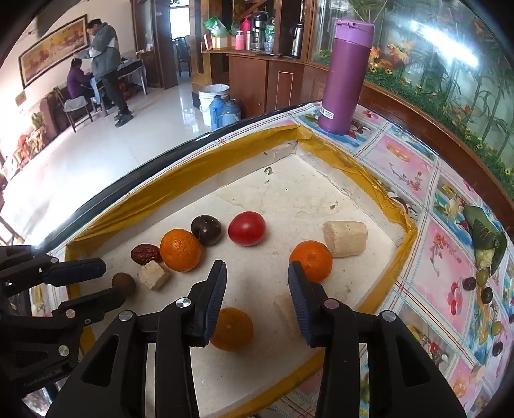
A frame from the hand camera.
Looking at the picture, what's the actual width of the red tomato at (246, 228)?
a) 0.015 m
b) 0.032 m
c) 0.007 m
b)
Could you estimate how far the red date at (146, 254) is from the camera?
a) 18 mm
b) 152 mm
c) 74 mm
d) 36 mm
b)
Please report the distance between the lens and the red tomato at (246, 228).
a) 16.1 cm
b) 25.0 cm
a)
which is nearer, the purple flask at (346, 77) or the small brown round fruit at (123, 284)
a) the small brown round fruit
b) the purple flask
a)
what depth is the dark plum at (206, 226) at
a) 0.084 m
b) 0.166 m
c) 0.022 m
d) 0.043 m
b)
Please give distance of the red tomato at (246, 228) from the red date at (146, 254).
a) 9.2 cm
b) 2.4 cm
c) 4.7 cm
a)
